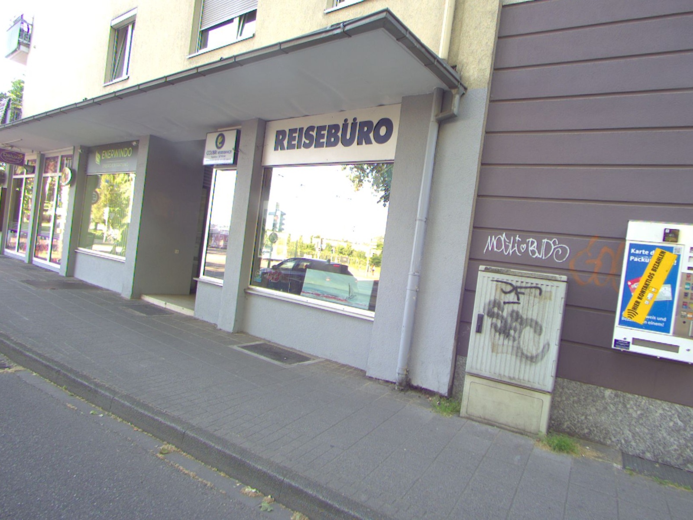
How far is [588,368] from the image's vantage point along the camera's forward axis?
365 cm

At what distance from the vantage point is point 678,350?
3.13 metres

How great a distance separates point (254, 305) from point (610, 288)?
4.72m

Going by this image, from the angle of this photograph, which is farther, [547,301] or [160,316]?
[160,316]

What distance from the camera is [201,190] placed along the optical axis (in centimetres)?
963

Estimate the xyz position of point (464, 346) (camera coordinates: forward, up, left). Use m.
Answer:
(4.24, -0.84, -1.20)

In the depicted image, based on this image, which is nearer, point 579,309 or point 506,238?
point 579,309

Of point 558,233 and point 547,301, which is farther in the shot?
point 558,233

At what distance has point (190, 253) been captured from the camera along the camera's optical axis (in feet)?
31.5

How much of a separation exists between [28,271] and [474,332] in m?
12.2

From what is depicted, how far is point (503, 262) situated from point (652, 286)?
4.13 ft

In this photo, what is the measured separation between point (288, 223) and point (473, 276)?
3.02 m

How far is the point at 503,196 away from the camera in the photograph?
417 centimetres

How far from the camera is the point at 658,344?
126 inches

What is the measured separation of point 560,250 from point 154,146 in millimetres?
7906

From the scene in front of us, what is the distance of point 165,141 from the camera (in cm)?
896

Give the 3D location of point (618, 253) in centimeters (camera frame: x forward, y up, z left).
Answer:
(362, 5, -239)

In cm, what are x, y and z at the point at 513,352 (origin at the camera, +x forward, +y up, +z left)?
(370, -79, -149)

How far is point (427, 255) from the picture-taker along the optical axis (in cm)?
454

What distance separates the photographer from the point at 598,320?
12.0ft

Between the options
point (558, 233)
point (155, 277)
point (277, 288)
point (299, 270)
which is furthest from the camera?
point (299, 270)

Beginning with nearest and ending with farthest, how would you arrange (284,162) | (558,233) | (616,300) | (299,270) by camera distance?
1. (616,300)
2. (558,233)
3. (284,162)
4. (299,270)

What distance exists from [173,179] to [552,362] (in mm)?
8150
